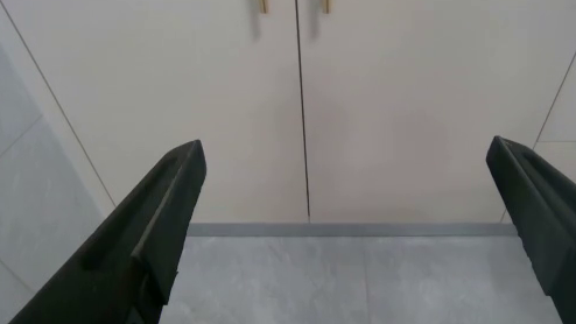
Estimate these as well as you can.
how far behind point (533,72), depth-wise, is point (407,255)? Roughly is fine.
around 360 millimeters
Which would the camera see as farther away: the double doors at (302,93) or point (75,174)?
point (75,174)
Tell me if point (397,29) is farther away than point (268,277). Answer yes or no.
no
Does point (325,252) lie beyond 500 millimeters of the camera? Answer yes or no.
yes
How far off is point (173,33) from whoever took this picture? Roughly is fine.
around 575 millimeters
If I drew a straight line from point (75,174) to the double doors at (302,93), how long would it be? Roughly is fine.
around 548 millimeters
